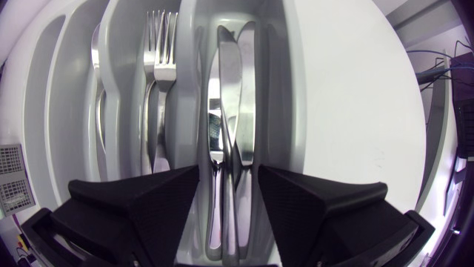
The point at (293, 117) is 5.4 centimetres above the work surface.
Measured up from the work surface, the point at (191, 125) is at 2.6 centimetres.
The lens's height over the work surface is 13.8 centimetres.
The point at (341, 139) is 0.0 centimetres above the work surface.
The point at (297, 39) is 5.7 centimetres above the work surface.
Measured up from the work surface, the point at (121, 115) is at 2.4 centimetres.
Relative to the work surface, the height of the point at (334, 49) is 0.0 centimetres.
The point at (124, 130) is 2.0 centimetres above the work surface.
